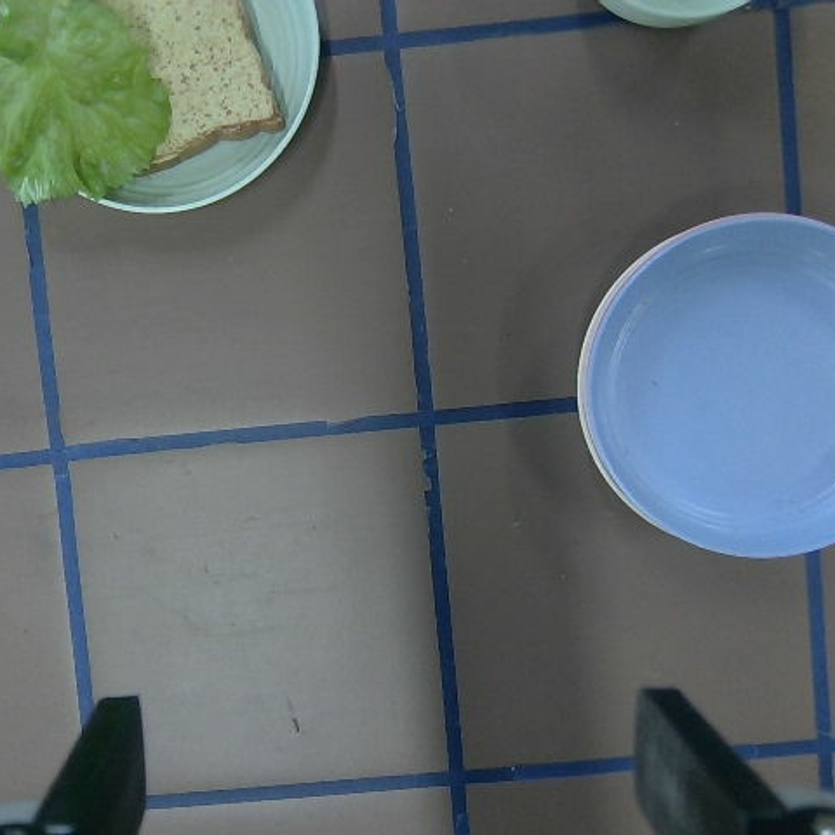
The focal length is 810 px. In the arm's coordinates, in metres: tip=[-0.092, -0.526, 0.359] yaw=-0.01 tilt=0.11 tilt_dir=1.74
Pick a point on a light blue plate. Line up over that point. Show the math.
Light blue plate: pixel (728, 355)
Going straight down, the gripper lands at: (356, 504)
Offset right in the image ≈ 0.237 m
Offset up in the image ≈ 0.091 m
Image right, in the arm's axes = (cos(yaw), sin(yaw)) = (cos(-0.01), sin(-0.01)) = (1.000, -0.010)
Image up, in the arm's axes = (-sin(yaw), cos(yaw)) = (0.010, 1.000)
Move = offset right * image right + offset up * image up = 0.237 * (1.000, -0.010) + 0.091 * (0.010, 1.000) = (0.238, 0.089) m
New position = tip + move = (-0.092, -0.526) + (0.238, 0.089) = (0.146, -0.437) m
Length of the move = sqrt(0.238^2 + 0.089^2) = 0.254 m
Already lined up (within 0.02 m)? 0.254 >= 0.02, so no
